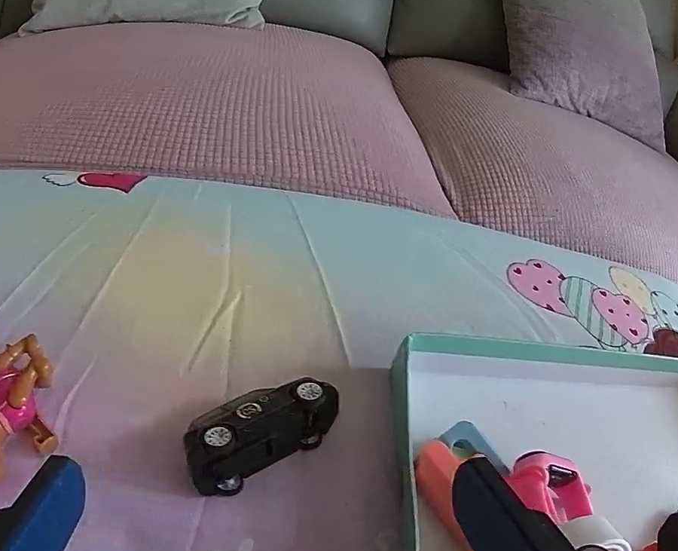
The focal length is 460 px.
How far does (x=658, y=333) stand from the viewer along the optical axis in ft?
1.076

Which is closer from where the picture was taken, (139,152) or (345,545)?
(345,545)

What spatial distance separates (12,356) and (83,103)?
33.3 cm

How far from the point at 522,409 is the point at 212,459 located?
0.561 feet

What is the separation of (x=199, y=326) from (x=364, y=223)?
15.0 cm

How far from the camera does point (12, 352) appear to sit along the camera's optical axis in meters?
0.174

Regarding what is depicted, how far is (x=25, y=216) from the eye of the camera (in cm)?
26.6

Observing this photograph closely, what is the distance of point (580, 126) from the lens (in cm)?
66.1

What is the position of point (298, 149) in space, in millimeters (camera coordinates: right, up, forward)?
(-34, 114, 409)

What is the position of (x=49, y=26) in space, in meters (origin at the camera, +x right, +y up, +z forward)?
(-0.435, 0.422, 0.557)

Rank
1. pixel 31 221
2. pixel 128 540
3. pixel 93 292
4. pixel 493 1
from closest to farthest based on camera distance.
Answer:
pixel 128 540, pixel 93 292, pixel 31 221, pixel 493 1

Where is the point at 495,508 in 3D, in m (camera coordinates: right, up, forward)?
(0.036, -0.049, 0.088)

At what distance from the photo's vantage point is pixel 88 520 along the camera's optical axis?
15.3 centimetres

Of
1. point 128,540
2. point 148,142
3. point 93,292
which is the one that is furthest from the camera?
point 148,142

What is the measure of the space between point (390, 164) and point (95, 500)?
37.9cm

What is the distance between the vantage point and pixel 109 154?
35.3cm

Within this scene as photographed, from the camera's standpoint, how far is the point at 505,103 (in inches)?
25.29

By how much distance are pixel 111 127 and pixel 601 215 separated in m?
0.515

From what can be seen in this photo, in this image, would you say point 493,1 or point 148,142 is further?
point 493,1

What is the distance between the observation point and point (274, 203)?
0.329 meters

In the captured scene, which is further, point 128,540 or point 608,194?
point 608,194

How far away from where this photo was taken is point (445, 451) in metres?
0.192

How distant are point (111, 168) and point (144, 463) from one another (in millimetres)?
261
